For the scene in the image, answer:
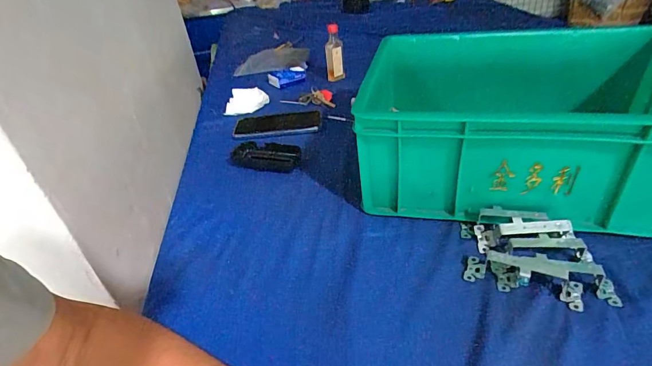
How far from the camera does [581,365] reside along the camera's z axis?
31.2 centimetres

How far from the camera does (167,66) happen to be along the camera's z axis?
3.893 ft

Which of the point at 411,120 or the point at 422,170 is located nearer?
the point at 411,120

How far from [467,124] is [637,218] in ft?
0.692

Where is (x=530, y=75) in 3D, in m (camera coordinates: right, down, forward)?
(0.313, -0.164, 0.581)

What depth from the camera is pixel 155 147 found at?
1022mm

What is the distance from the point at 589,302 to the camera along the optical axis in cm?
35.7

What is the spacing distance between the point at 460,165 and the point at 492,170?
0.033m

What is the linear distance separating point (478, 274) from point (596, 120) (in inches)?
7.19

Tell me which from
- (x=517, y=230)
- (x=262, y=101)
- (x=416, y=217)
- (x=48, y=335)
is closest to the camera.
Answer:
(x=48, y=335)

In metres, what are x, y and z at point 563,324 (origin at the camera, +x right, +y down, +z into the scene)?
(0.214, 0.128, 0.342)

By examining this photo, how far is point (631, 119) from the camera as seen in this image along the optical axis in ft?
1.126

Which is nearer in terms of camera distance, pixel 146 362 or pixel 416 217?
pixel 146 362

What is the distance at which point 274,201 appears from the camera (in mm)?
542

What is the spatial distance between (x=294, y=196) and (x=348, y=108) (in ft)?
0.828

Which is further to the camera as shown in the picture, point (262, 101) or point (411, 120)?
point (262, 101)

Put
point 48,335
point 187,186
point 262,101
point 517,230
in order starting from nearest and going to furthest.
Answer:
point 48,335
point 517,230
point 187,186
point 262,101

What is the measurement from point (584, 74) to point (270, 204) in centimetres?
51.1

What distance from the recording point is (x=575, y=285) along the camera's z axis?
14.49 inches

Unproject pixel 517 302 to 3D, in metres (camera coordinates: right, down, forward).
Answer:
(0.184, 0.115, 0.364)

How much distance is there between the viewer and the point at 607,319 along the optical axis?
0.342 m

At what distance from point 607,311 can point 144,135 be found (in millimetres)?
1019

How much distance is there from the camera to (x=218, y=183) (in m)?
0.577
